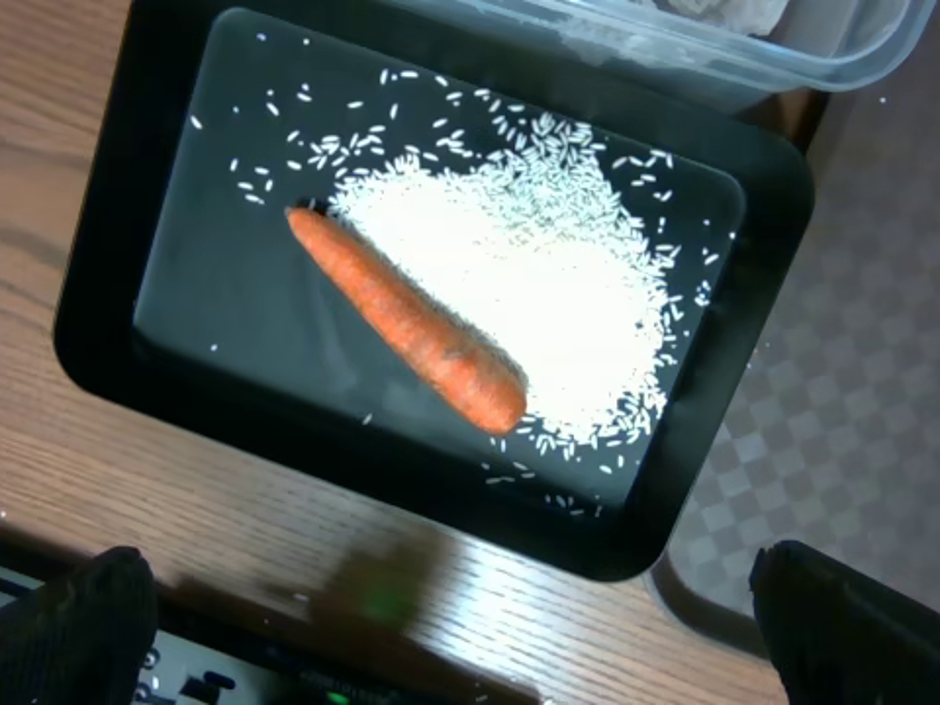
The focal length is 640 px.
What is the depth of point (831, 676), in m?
0.076
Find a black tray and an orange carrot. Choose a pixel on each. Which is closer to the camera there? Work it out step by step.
Black tray: at (202, 324), depth ≈ 30.1 cm
Orange carrot: at (455, 363), depth ≈ 26.7 cm
Compare the depths: 26.7 < 30.1
Closer to the camera: orange carrot
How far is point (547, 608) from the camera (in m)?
0.304
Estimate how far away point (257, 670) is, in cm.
29.6
